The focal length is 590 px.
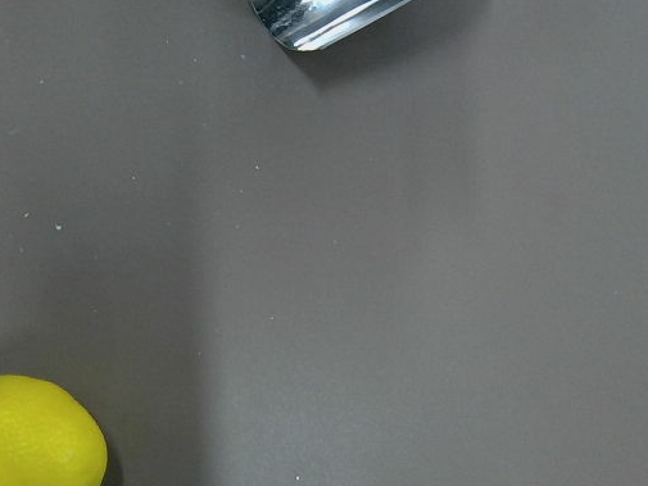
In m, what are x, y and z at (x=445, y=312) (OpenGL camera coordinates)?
(0.070, -0.040, -0.345)

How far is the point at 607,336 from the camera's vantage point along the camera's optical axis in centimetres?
34.9

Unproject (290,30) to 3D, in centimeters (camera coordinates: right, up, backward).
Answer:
(-1.8, 11.7, -32.4)

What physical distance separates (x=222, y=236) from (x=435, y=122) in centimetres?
13.8

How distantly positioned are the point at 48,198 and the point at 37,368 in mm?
99

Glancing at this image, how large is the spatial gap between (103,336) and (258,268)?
9.8 cm

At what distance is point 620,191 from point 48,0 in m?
0.34

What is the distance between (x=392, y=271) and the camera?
0.34 meters

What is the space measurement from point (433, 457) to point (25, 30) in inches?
13.37

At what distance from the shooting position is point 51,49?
332 millimetres

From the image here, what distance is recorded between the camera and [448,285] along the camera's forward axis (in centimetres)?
34.5

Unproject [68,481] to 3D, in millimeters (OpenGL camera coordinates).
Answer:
(-126, -118, -290)

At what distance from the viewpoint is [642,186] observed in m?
0.35

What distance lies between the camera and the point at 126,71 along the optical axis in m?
0.33

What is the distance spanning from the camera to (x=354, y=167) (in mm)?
340

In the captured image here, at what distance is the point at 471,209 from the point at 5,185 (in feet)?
0.88

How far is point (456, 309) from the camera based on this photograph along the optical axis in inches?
13.60

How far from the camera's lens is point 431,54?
33.9 centimetres
